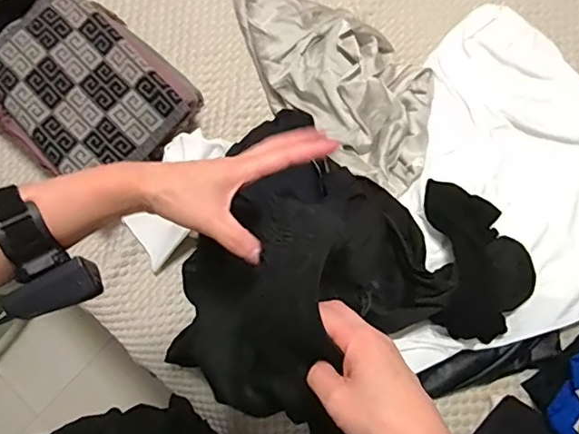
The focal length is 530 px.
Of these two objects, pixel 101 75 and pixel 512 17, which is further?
pixel 512 17

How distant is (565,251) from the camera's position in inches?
33.10

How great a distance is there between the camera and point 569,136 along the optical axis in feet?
2.956

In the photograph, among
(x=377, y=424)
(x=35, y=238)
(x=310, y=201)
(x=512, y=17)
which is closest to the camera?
(x=377, y=424)

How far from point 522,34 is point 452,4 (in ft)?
0.438

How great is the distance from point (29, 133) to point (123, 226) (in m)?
0.202

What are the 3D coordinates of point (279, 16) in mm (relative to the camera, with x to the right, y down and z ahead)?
(-17, -332, 899)

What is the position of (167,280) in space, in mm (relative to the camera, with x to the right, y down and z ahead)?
(-201, 104, 855)

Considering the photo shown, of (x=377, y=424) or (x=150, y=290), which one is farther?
(x=150, y=290)

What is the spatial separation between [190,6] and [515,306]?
0.758 metres

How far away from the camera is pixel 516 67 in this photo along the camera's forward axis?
934 mm

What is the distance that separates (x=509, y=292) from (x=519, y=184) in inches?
7.29

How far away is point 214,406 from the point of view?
2.727 feet

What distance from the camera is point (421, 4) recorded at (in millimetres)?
984

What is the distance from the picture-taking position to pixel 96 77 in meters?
0.815

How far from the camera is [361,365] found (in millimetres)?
334

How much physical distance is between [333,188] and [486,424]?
40.9 centimetres

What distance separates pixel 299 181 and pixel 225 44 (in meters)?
0.351

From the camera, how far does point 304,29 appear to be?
0.890 metres

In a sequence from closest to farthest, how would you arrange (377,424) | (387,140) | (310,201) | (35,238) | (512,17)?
(377,424)
(35,238)
(310,201)
(387,140)
(512,17)

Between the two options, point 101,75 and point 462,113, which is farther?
point 462,113

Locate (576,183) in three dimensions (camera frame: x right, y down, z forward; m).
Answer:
(0.461, -0.052, 0.873)

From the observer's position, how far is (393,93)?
2.915 ft
